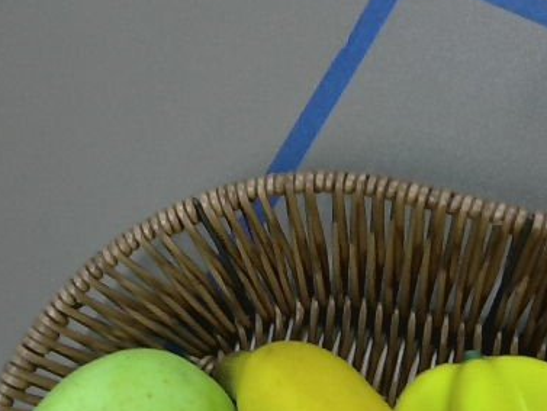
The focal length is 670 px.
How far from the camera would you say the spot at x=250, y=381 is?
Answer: ~17.8 centimetres
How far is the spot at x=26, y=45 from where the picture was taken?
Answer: ~29.8 centimetres
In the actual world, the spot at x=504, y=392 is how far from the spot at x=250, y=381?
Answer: ~6.5 centimetres
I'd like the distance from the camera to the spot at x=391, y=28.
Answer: ~26.3 centimetres
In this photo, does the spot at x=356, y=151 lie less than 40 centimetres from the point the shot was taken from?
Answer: Yes
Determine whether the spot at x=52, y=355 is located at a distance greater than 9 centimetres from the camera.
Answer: Yes
